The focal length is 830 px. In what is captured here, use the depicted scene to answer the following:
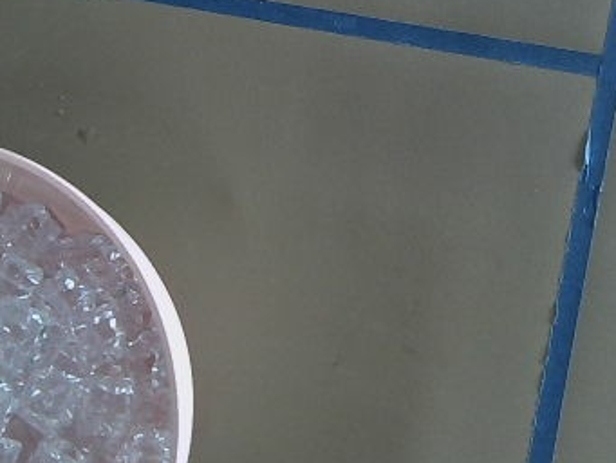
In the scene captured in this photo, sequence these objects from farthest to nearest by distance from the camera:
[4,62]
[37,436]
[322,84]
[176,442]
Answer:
[4,62]
[322,84]
[37,436]
[176,442]

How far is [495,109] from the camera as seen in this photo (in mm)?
369

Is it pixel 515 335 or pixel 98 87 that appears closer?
pixel 515 335

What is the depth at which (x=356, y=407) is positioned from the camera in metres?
0.375

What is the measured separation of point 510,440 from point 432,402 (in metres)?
0.037

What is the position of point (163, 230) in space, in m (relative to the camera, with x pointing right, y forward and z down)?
(-0.067, 0.393, -0.001)

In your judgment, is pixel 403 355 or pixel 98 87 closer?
pixel 403 355

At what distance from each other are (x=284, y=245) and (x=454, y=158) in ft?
0.284

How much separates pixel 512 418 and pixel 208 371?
0.136 metres

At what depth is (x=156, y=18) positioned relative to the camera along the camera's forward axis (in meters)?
0.397

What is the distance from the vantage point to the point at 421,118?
0.375 metres

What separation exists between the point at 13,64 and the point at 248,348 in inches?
7.03

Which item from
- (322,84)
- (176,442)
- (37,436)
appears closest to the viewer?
(176,442)

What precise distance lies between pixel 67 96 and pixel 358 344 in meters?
0.181

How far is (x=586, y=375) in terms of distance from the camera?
36.0cm

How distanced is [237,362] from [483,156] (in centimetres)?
14.5

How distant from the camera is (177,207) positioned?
0.392 metres

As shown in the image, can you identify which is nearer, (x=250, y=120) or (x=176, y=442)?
(x=176, y=442)

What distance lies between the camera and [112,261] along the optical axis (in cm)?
35.2

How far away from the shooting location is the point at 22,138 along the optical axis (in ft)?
1.331

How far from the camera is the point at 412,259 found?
1.225 feet

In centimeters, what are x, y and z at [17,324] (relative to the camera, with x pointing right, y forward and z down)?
(-12.0, 35.4, 3.8)

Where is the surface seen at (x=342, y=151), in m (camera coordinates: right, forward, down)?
(0.016, 0.380, -0.037)
